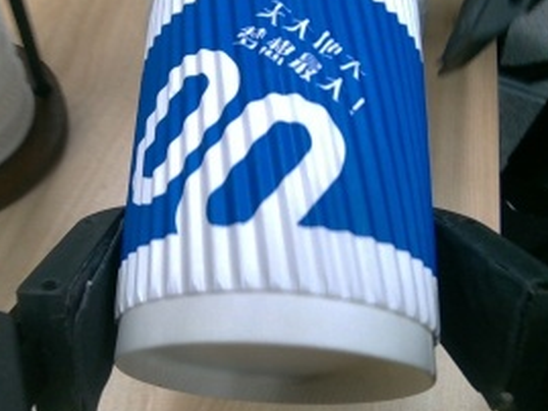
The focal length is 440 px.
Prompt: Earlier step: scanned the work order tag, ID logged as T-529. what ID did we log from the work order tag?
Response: The logged work order ID was T-529.

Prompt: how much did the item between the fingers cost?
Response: Can't tell its price from the photo.

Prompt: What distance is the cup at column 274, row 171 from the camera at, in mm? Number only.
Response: 60

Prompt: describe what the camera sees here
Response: A blue and white ribbed paper cup with white Chinese lettering sits between two black gripper fingers above a light wood surface, with a pale rounded object on a dark base at the left.

